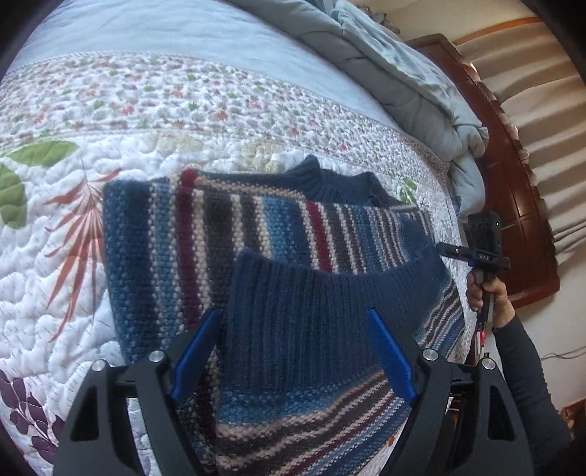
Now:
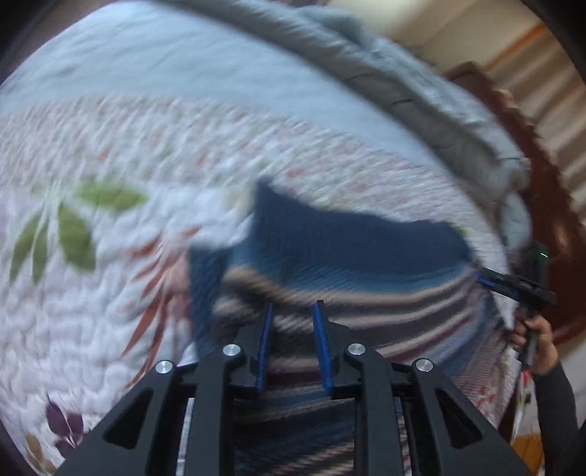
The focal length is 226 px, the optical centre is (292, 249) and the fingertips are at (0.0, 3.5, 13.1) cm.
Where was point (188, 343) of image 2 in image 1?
[104, 287]
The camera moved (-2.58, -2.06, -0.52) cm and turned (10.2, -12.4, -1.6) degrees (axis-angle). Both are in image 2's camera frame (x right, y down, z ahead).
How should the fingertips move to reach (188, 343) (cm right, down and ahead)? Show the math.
Match in image 1: (104, 287)
Lens distortion: too large to triangulate
Depth by eye ≈ 12.4 cm
Right of the camera ≈ -6.7 cm
Down from the camera ≈ 6.0 cm
Offset = (right, down, depth) - fingertips = (-6.7, 6.0, 12.4) - (0.0, 3.5, 13.1) = (-6.7, 2.5, -0.7) cm
If I closed now, would that point be between the fingertips? no
